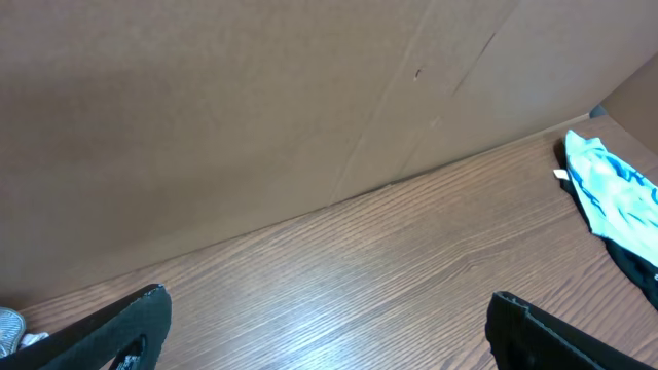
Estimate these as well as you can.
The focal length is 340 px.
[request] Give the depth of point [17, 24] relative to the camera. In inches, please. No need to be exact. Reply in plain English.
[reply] The distance between the lens and point [17, 24] is 6 inches.
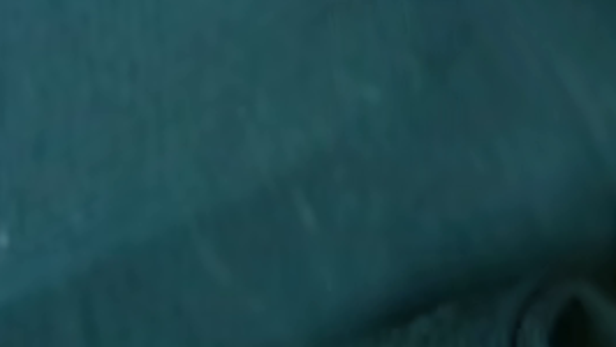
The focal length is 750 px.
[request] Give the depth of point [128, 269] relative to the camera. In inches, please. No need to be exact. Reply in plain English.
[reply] The distance between the lens and point [128, 269] is 8 inches.
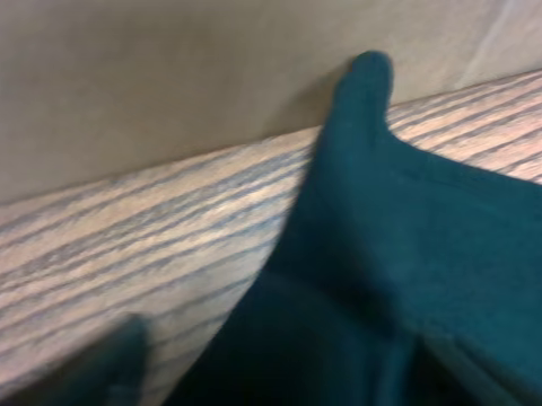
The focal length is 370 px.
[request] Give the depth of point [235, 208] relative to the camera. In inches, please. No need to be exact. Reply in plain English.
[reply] The distance between the lens and point [235, 208] is 5 inches.
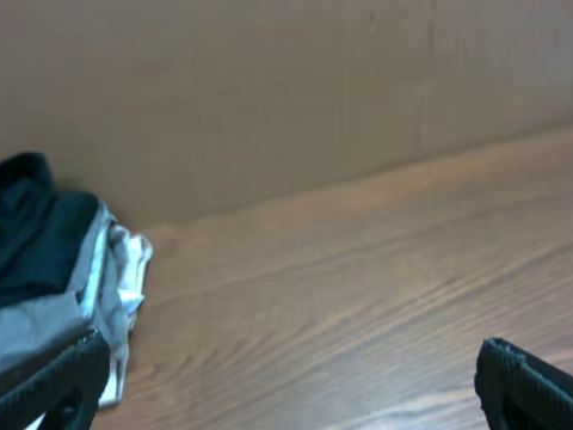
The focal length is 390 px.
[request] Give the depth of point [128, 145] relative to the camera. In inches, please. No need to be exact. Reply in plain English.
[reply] The distance between the lens and point [128, 145] is 20 inches.
